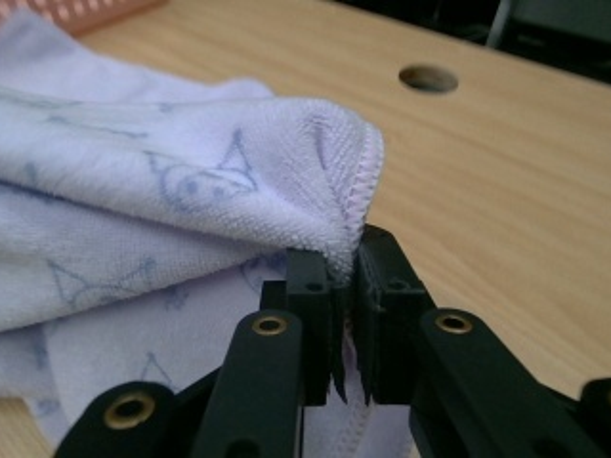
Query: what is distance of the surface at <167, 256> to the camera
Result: about 11.9 cm
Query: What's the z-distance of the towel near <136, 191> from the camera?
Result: about 10.5 cm
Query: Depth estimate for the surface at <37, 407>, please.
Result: about 16.2 cm
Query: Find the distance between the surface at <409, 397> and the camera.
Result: about 7.8 cm
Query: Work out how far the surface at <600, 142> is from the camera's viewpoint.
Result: about 29.5 cm
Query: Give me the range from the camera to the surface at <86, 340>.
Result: about 14.9 cm
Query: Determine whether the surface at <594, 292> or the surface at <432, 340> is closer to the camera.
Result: the surface at <432, 340>
